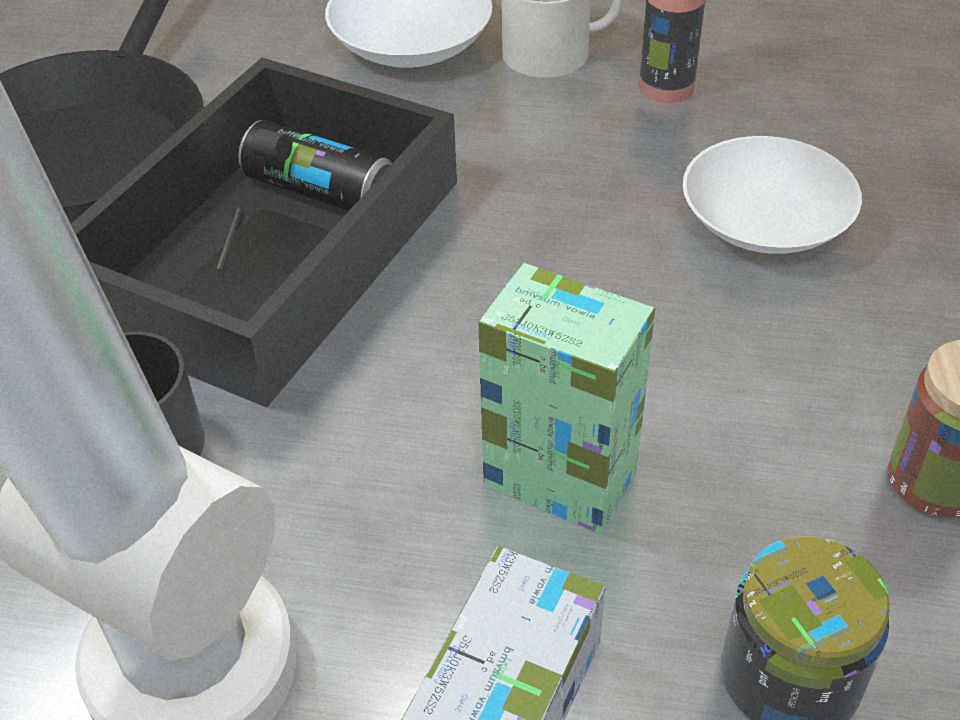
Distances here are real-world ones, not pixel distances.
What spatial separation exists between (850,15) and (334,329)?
2.220 feet

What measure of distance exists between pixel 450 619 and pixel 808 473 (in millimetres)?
277

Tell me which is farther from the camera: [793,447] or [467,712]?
[793,447]

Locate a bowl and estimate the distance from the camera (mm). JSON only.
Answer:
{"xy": [771, 194], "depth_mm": 1066}

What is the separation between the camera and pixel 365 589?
2.633 ft

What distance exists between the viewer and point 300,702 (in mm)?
748

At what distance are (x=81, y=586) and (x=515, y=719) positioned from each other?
0.794ft

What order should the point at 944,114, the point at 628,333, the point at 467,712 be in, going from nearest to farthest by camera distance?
the point at 467,712, the point at 628,333, the point at 944,114

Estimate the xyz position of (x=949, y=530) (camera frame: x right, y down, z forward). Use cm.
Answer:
(31.9, 11.6, 82.4)

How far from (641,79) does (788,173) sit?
7.42 inches

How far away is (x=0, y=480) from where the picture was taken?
87.2cm

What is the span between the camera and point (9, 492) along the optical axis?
62.4 cm

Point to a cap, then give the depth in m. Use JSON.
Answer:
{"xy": [271, 144], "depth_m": 1.023}

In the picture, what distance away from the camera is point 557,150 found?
1123mm

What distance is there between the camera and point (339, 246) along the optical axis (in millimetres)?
932

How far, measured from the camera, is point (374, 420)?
903mm

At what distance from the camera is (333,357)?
94.8cm

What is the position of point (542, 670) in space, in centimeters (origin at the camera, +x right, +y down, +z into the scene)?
(3.5, 17.6, 68.6)

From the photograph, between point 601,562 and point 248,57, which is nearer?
point 601,562
